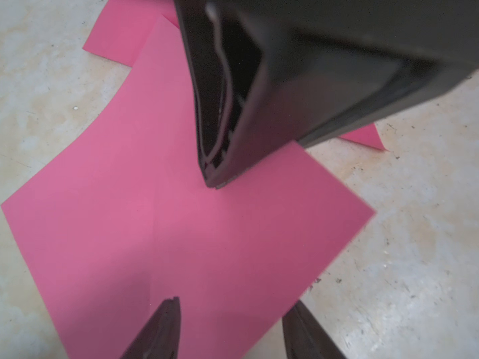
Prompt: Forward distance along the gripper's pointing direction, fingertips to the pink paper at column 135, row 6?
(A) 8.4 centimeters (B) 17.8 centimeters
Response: B

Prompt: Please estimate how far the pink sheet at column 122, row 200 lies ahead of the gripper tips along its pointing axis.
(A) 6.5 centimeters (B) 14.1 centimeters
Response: A

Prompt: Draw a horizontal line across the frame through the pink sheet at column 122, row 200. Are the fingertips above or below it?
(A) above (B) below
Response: B

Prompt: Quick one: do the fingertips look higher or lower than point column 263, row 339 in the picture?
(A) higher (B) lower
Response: A

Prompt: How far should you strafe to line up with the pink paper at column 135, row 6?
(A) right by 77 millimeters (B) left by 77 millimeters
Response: B

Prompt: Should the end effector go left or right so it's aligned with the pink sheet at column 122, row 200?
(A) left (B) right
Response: A

